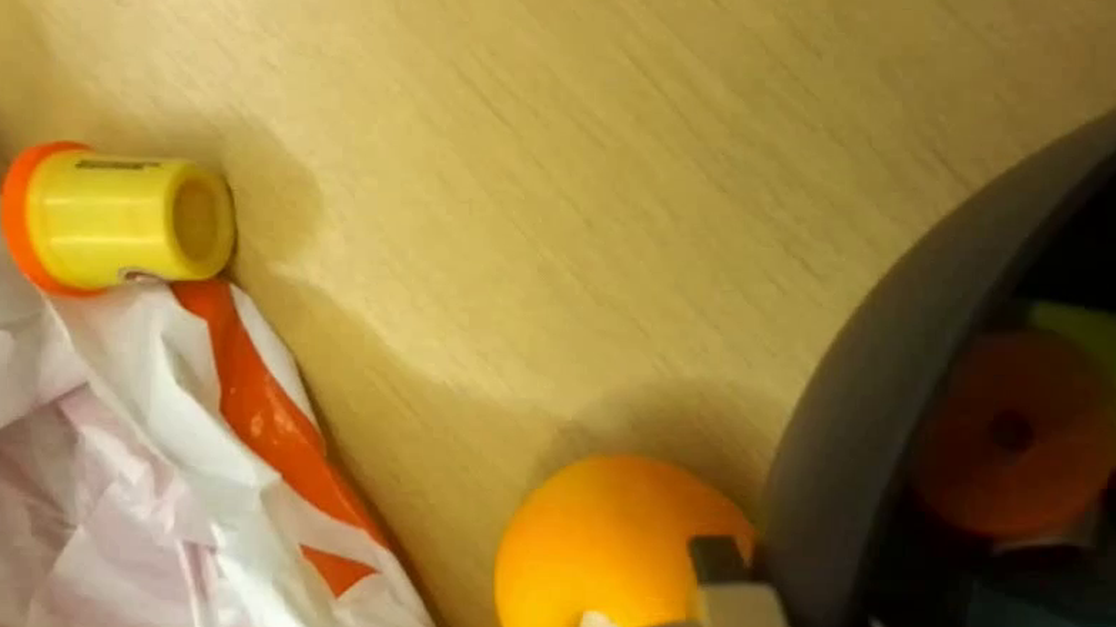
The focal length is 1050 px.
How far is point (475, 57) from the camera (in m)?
0.302
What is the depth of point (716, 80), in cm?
27.4
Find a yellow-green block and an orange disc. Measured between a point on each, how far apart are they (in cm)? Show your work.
Yellow-green block: pixel (1113, 338), depth ≈ 19.0 cm
Orange disc: pixel (1025, 423), depth ≈ 18.9 cm
Offset across the image ≈ 2.3 cm
Depth offset = 19.0 - 18.9 = 0.1 cm
Total distance = √(offset across the image² + depth offset²) = √(2.3² + 0.1²) = 2.3 cm
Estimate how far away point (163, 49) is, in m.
0.353
